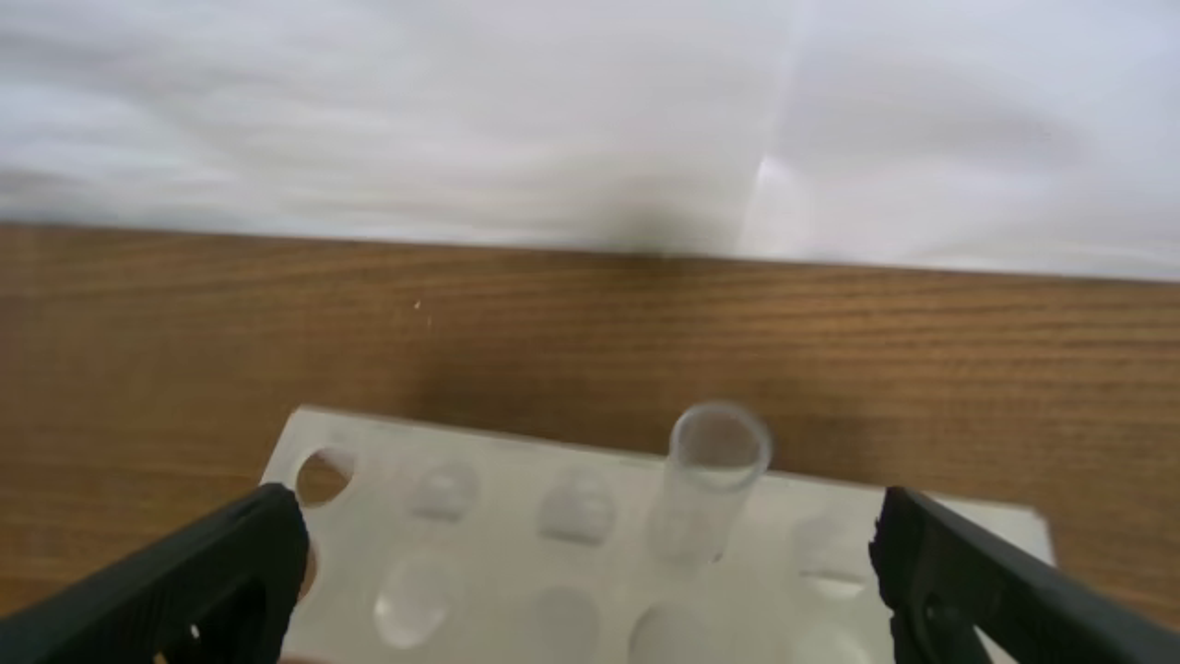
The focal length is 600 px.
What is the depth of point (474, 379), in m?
0.263
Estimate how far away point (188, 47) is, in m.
0.226
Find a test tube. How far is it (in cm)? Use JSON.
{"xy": [697, 532], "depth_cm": 13.5}
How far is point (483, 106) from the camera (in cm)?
23.4
